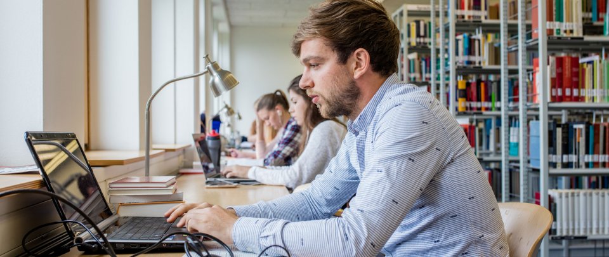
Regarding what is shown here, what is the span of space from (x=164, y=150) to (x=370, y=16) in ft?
6.19

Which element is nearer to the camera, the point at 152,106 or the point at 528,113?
the point at 152,106

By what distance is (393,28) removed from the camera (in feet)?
4.03

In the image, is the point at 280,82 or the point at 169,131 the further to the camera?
the point at 280,82

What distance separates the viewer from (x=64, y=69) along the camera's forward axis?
1542 mm

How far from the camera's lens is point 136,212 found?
53.7 inches

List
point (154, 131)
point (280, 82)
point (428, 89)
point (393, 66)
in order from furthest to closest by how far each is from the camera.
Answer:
1. point (280, 82)
2. point (428, 89)
3. point (154, 131)
4. point (393, 66)

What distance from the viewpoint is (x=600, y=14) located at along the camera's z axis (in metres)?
3.62

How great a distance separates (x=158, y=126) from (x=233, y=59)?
21.3ft

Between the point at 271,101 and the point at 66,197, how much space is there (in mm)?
3028

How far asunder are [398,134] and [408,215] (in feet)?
0.70

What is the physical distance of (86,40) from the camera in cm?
228

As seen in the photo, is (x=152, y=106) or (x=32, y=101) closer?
(x=32, y=101)

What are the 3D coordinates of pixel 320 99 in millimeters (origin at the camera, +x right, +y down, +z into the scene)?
(38, -69, 1194)

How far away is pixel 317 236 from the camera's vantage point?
90 cm

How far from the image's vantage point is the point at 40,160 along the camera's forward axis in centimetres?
107

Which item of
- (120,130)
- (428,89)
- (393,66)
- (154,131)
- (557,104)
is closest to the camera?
(393,66)

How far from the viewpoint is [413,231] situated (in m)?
1.04

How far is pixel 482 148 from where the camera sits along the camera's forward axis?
4750 mm

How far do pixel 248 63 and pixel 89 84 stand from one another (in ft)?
26.5

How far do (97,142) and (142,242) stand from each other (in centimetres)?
141

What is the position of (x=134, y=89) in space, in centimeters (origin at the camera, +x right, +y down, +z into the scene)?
(-81, -18, 233)

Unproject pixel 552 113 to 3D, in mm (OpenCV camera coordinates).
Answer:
(2219, -131, 4410)
